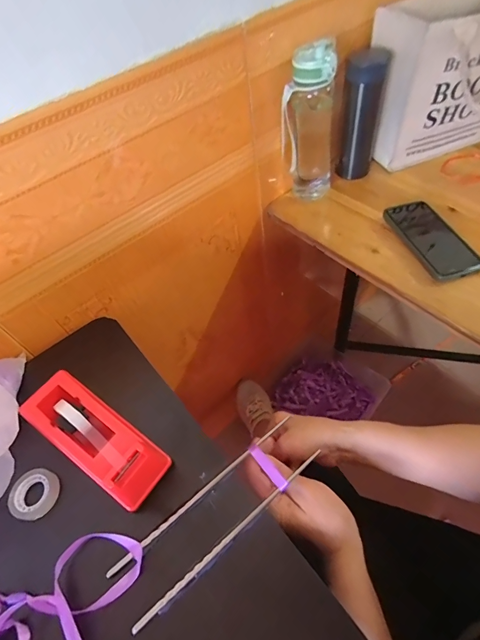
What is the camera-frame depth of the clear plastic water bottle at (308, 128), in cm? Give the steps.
Opposite edges: (311, 41), (302, 198)
Actual size across the view ≈ 25.5 cm
Size in the image = √((311 − 302)² + (198 − 41)²) = 157 px
Focal length ≈ 350 px
Distance = focal length × actual size ÷ size in the image = 350 × 25.5 ÷ 157 = 56.8 cm
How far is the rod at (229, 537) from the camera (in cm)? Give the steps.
Opposite edges: (316, 451), (132, 634)
Actual size across the view ≈ 24.3 cm
Size in the image = √((316 − 132)² + (634 − 451)²) = 260 px
Distance = focal length × actual size ÷ size in the image = 350 × 24.3 ÷ 260 = 32.7 cm
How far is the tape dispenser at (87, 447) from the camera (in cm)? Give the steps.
Opposite edges: (38, 388), (152, 489)
Actual size across the view ≈ 15.9 cm
Size in the image = √((152 − 38)² + (489 − 388)²) = 152 px
Distance = focal length × actual size ÷ size in the image = 350 × 15.9 ÷ 152 = 36.6 cm
